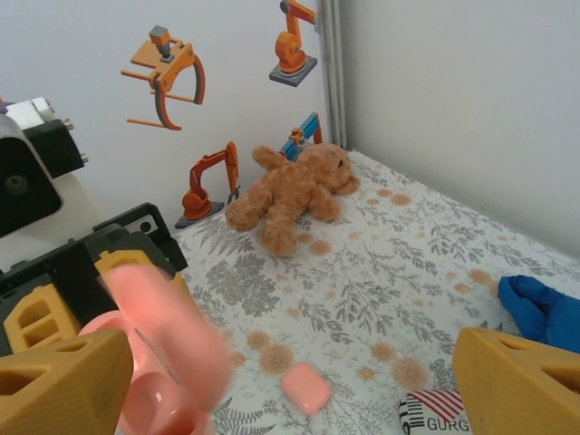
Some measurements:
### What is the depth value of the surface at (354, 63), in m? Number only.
0.832

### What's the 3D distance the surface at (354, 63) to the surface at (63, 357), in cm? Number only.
87.3

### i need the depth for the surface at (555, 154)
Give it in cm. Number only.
53.3

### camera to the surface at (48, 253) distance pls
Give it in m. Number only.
0.172

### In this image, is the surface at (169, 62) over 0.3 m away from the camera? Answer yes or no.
yes

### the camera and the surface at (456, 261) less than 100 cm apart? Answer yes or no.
yes

